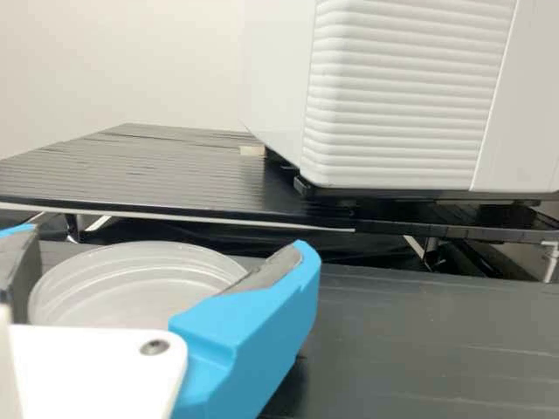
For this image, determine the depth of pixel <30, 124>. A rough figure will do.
about 43 inches
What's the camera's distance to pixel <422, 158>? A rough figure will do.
about 12 inches
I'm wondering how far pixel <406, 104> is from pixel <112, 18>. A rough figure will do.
about 39 inches
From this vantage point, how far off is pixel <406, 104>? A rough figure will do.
about 11 inches
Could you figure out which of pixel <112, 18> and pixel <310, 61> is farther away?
pixel <112, 18>
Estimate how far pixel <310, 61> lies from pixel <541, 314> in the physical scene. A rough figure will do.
about 9 inches
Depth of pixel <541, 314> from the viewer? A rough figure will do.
about 8 inches
